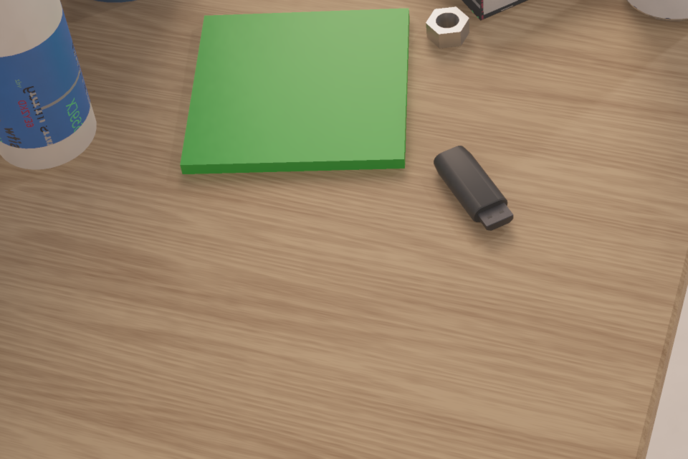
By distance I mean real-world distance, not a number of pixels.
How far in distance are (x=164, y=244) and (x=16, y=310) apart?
74mm

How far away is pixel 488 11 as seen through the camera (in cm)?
79.1

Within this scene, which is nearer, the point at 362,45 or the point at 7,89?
the point at 7,89

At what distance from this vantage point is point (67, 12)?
825mm

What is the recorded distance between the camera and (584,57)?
765 millimetres

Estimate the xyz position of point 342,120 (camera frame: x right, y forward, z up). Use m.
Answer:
(-0.001, 0.742, 0.053)

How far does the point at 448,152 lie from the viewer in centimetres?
71.7

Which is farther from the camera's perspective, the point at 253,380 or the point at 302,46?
the point at 302,46

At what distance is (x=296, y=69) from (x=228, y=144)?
0.059 metres

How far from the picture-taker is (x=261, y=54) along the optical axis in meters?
0.778

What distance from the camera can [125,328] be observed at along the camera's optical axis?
2.224ft

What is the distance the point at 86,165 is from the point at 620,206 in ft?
0.850

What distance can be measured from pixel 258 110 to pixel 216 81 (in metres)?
0.032

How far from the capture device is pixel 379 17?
789 mm

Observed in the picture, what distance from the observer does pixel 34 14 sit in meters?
0.685

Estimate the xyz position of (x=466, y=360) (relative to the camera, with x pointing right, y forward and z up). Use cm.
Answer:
(5.2, 65.0, -5.6)

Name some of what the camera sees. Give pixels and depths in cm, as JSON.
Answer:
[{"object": "plug", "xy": [473, 188], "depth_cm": 70.0}]

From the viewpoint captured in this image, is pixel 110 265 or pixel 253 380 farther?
pixel 110 265
